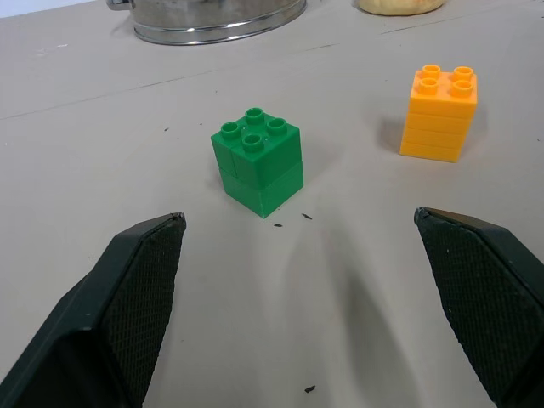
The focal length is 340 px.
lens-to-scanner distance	no scanner visible
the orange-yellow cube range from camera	16 cm
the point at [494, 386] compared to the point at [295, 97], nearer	the point at [494, 386]
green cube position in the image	[255, 161]
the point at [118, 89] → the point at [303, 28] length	19 cm
